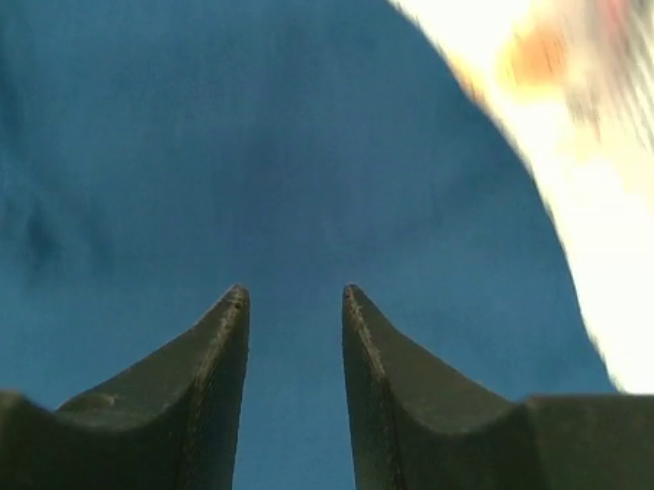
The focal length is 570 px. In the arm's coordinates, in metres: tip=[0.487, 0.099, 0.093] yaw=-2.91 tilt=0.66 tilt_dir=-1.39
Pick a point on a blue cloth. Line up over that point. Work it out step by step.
Blue cloth: pixel (200, 108)
Where the gripper would land: (288, 229)
Offset right in the image ≈ -0.033 m
Offset up in the image ≈ 0.047 m
Image right, in the arm's axes = (cos(yaw), sin(yaw)) = (cos(-2.91), sin(-2.91)) = (-0.973, -0.230)
Image up, in the arm's axes = (-sin(yaw), cos(yaw)) = (0.230, -0.973)
Move = offset right × image right + offset up × image up = -0.033 × (-0.973, -0.230) + 0.047 × (0.230, -0.973) = (0.043, -0.038) m
Goal = tip + move = (0.487, 0.099) + (0.043, -0.038) = (0.530, 0.061) m
Length of the move = √(0.043² + (-0.038)²) = 0.057 m
Already lined up (within 0.02 m)? 0.057 ≥ 0.02, so no
